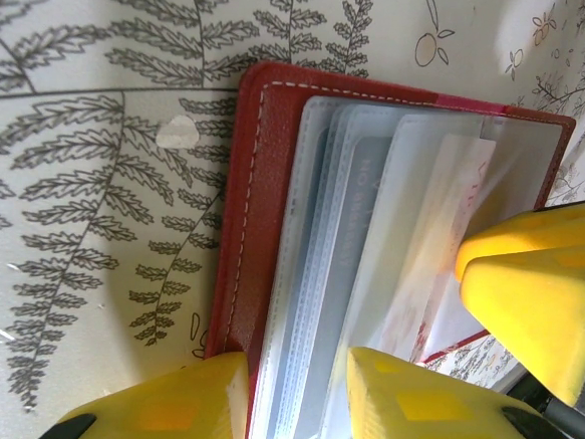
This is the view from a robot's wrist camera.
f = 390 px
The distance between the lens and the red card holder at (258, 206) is 76 mm.
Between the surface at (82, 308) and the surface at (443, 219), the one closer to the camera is the surface at (82, 308).
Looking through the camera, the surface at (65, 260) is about 62 mm away.
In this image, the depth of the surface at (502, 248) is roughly 133 mm.
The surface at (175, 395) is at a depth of 70 mm.
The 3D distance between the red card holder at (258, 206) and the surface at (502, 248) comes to 98 mm.
